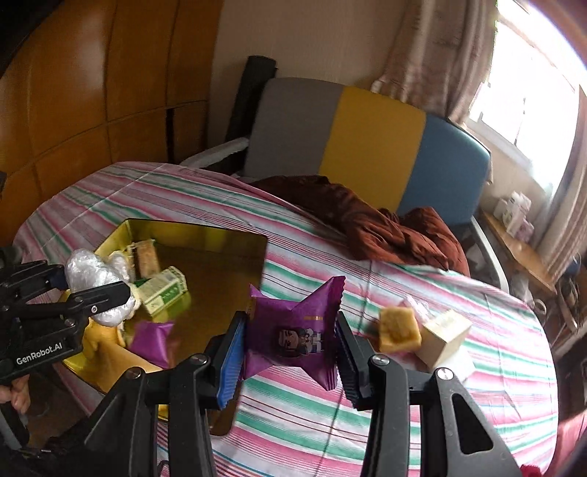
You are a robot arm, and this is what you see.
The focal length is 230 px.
pixel of the pale box: column 443, row 337
range to the purple snack packet @ column 294, row 330: 9.7 cm
distance from camera to the gold tin @ column 227, row 271: 34.6 cm
which nearer the point at column 346, row 113 or the point at column 118, row 197: the point at column 118, row 197
direct distance the point at column 239, row 76–the point at column 383, row 187: 107.1 cm
